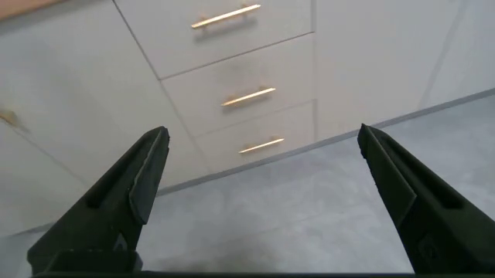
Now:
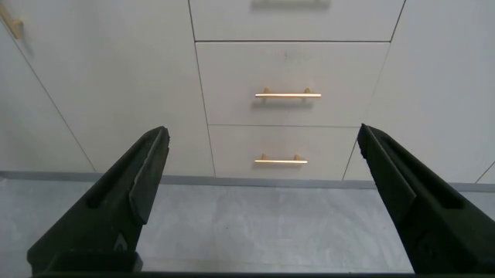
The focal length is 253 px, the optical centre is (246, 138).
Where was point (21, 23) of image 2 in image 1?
[12, 113]
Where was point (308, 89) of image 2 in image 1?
[263, 87]
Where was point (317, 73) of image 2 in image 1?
[266, 72]
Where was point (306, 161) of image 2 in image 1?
[283, 138]
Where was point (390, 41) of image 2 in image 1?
[313, 31]
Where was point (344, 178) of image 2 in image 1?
[318, 140]
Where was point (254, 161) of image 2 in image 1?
[239, 152]
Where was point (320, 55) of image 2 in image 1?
[263, 59]
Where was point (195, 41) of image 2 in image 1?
[159, 79]
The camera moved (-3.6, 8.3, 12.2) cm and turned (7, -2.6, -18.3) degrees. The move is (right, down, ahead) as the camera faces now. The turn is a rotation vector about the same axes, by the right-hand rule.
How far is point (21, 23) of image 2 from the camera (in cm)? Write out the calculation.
Match in image 1: (12, 113)
Lens distortion: small
Corrected for the turn = (12, 113) rotated by (-7, 2.6, 18.3) degrees = (50, 78)
Shift in y = 78 - 23 = 55 px
Pixels from centre = 78 - 138 = -60 px
Depth = (focal length * move down - pixels from centre * move ahead) / shift = (253 * 8.3 - (-60) * 12.2) / 55 = (2099.9 - (-732)) / 55 = 2831.9 / 55 = 51.5 cm
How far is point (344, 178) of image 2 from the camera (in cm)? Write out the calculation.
Match in image 1: (318, 140)
Lens distortion: small
Corrected for the turn = (318, 140) rotated by (-7, 2.6, 18.3) degrees = (322, 196)
Shift in x = 322 - 344 = -22 px
Pixels from centre = 322 - 246 = 76 px
Depth = (focal length * move right - pixels from centre * move ahead) / shift = (253 * (-3.6) - 76 * 12.2) / (-22) = (-910.8 - 927.2) / (-22) = -1838 / (-22) = 83.5 cm
